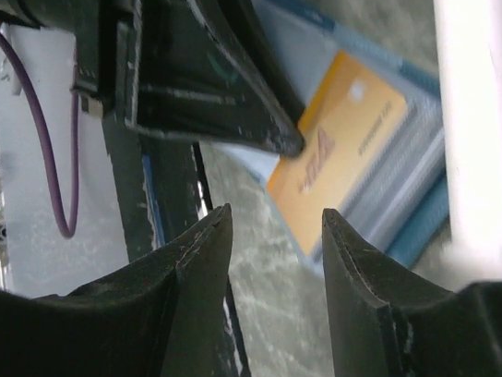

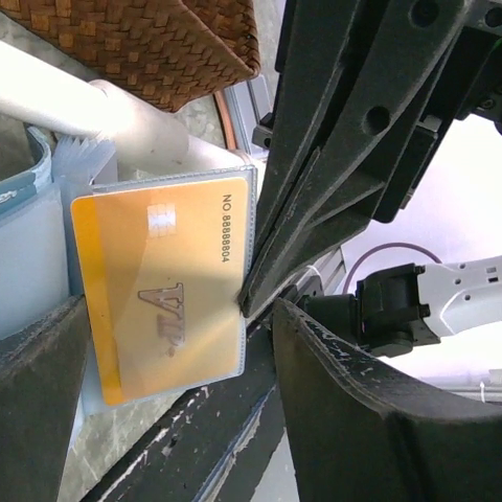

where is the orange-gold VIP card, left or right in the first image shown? right
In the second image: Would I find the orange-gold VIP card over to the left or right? left
